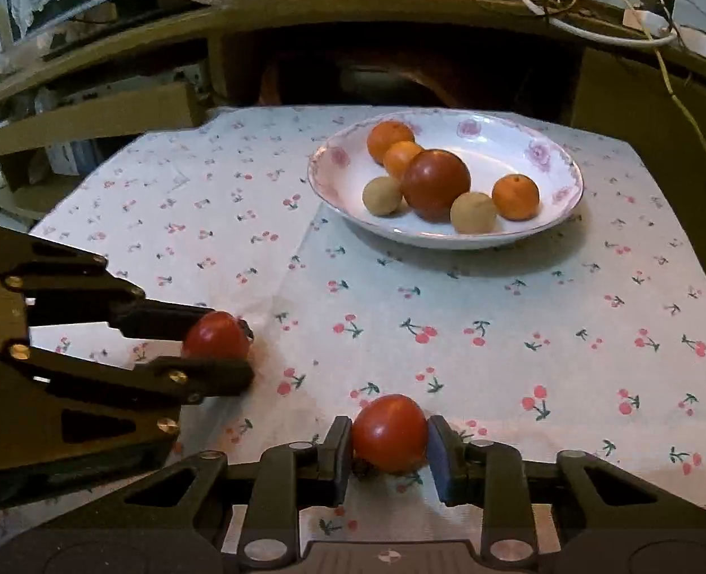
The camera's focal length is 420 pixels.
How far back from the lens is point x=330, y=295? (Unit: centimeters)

23.0 cm

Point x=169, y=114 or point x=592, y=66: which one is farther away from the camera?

point x=169, y=114

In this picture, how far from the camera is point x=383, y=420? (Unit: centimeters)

13.2 cm

